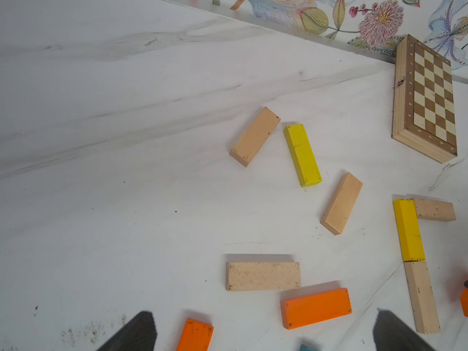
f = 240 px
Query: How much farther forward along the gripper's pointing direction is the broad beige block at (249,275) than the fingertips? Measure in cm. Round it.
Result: Looks like 14 centimetres.
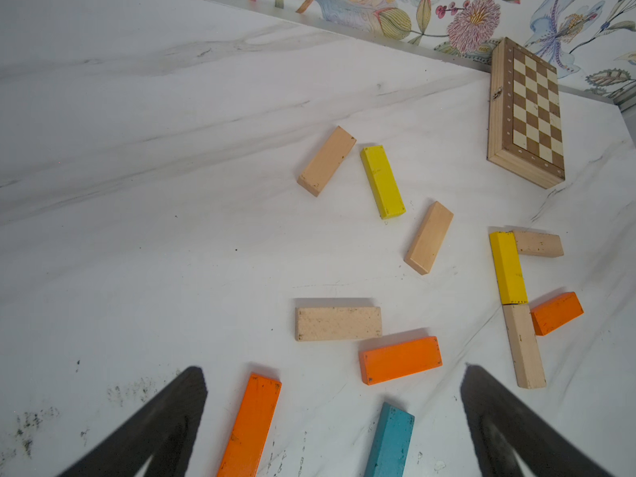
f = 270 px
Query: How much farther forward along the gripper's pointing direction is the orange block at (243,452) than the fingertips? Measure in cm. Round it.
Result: Looks like 6 centimetres.
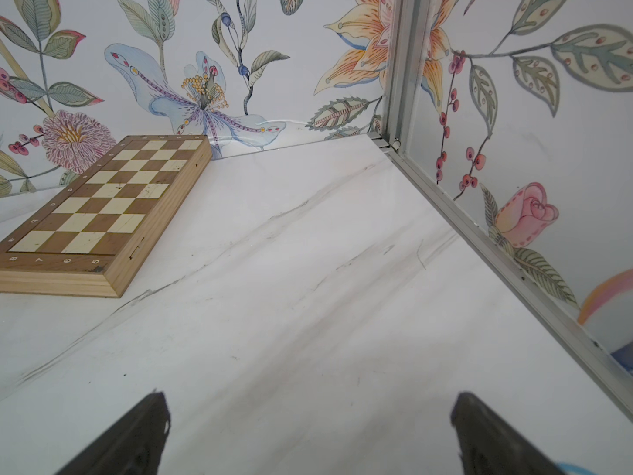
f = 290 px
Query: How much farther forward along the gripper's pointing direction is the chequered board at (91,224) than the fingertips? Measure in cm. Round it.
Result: Looks like 19 centimetres.
